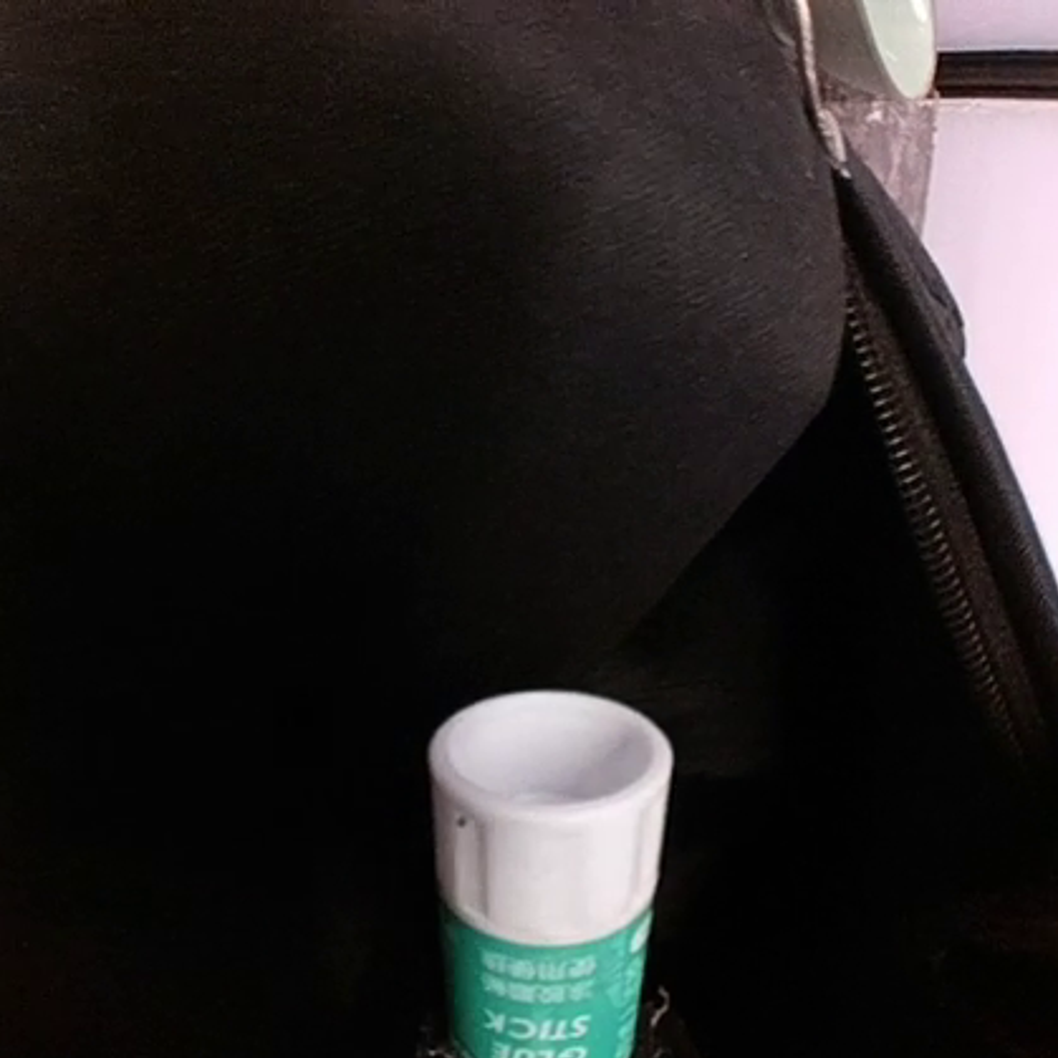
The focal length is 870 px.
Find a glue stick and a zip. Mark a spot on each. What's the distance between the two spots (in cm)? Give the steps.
Glue stick: pixel (546, 776), depth ~ 6.6 cm
Zip: pixel (991, 74), depth ~ 51.9 cm
Offset in the image plane ~ 55.6 cm
Depth offset = 51.9 - 6.6 = 45.3 cm
Total distance = sqrt(offset in the image plane**2 + depth offset**2) = sqrt(55.6**2 + 45.3**2) = 71.7 cm
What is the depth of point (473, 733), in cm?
6.8
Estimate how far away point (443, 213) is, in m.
0.069
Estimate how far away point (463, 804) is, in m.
0.062
